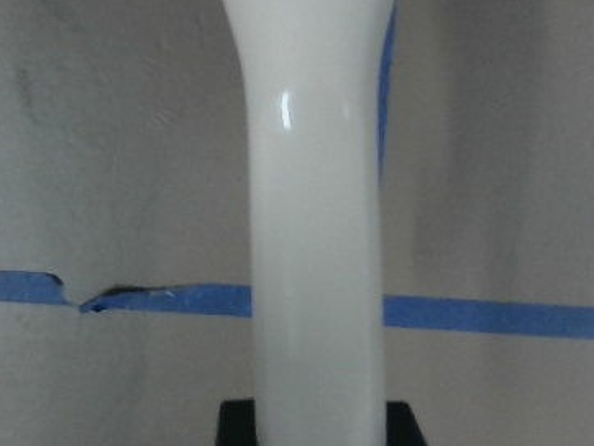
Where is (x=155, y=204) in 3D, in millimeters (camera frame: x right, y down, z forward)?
(-40, -5, 210)

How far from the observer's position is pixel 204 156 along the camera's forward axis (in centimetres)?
20.6

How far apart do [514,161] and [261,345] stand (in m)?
0.099

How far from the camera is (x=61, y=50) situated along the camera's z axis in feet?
0.643

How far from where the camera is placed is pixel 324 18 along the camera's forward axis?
12.9 centimetres

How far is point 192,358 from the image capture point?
8.93 inches

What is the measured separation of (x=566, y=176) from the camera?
20.6cm

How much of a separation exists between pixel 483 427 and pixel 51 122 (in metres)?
0.153

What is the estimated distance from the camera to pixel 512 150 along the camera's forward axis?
0.668 feet

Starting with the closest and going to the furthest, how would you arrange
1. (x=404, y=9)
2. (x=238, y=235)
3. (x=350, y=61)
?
(x=350, y=61) < (x=404, y=9) < (x=238, y=235)

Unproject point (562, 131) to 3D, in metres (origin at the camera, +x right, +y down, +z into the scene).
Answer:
(0.070, -0.024, 0.202)

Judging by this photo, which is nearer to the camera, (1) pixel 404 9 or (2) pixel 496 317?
(1) pixel 404 9

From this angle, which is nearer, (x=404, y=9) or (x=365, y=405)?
(x=365, y=405)

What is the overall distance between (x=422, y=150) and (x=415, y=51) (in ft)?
0.087

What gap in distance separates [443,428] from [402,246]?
6.0 centimetres

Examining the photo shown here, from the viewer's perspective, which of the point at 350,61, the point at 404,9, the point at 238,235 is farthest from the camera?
the point at 238,235

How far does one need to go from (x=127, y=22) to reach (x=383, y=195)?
0.271 feet

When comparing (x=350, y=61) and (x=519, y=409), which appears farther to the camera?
(x=519, y=409)

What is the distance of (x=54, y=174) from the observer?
20.8 cm

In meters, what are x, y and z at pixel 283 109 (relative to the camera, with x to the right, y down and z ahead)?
(-0.002, -0.020, 0.132)

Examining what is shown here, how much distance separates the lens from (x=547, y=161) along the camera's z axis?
0.672 feet

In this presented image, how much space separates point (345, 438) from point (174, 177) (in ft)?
0.314

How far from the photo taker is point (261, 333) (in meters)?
0.139
